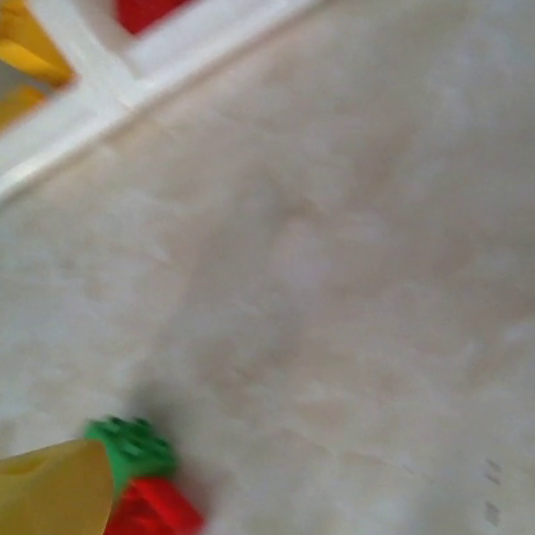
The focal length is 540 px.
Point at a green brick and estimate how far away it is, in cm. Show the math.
Location: (127, 450)
Edge pixels: (114, 416), (144, 476)
Apparent span = sqrt((144 - 114)^2 + (476 - 416)^2) = 67 px
True span ≈ 3.0 cm
Depth = focal length * true span / apparent span = 540 * 3.0 / 67 = 24.2 cm
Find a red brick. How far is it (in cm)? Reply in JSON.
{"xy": [149, 531], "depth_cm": 21.5}
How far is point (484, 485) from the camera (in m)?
0.19
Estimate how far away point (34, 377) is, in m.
0.30
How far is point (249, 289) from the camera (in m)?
0.26
